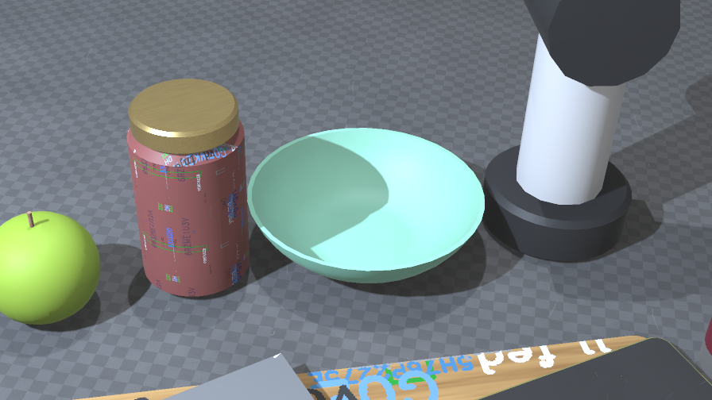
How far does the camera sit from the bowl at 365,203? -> 68.9 cm
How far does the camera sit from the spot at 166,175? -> 54.8 cm
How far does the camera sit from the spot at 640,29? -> 55.4 cm
